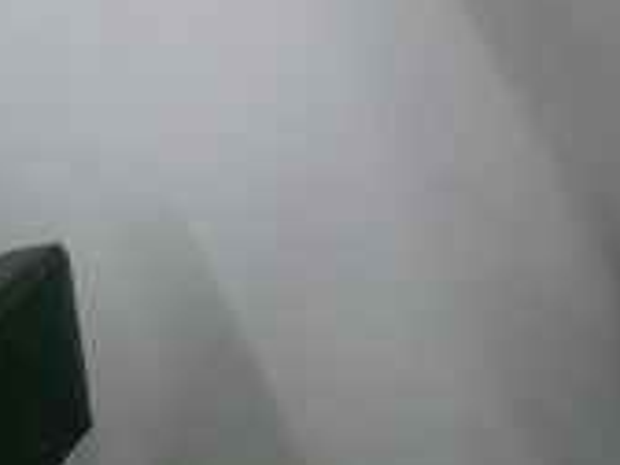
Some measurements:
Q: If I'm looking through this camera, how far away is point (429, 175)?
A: It's 120 millimetres away.
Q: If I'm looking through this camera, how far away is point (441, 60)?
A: It's 121 millimetres away.
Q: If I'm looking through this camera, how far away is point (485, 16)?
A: It's 122 millimetres away.
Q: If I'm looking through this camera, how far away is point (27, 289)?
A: It's 83 millimetres away.
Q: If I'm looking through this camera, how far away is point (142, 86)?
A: It's 122 millimetres away.
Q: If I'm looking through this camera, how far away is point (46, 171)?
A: It's 121 millimetres away.
